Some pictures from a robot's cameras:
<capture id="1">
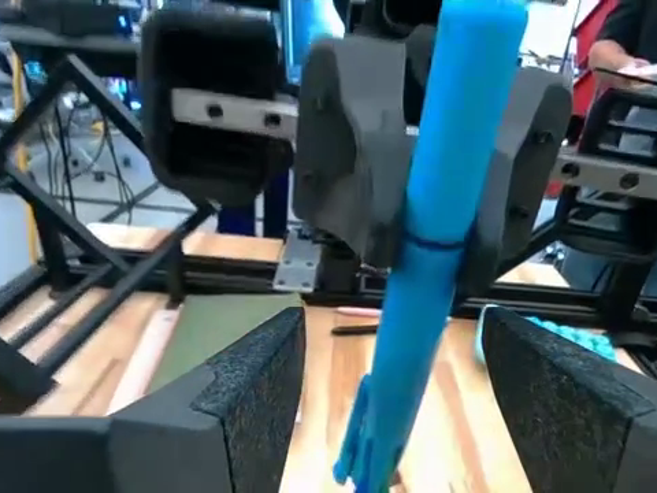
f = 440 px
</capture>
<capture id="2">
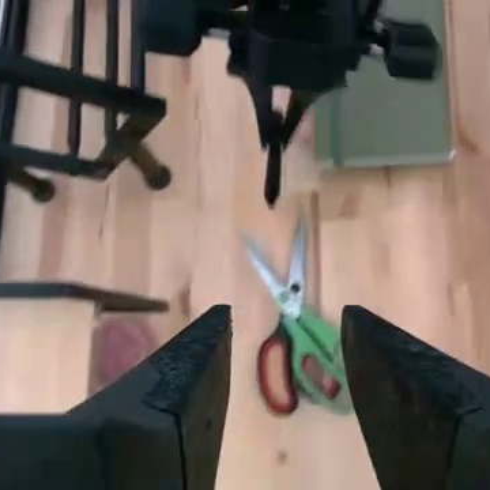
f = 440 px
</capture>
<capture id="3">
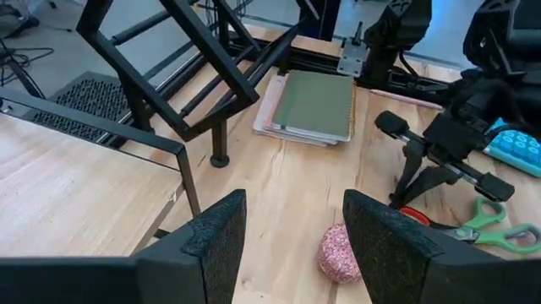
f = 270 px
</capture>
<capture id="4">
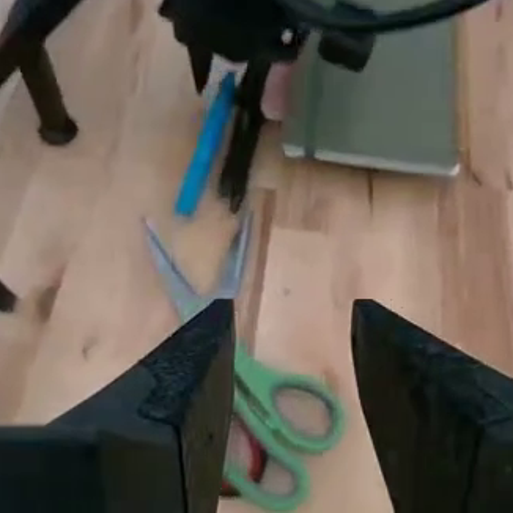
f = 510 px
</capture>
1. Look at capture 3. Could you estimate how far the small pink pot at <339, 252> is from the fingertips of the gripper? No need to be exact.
approximately 21 cm
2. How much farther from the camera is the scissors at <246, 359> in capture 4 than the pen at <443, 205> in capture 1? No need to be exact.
22 cm
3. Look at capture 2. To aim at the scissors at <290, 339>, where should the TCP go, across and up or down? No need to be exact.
3 cm to the right and 17 cm down
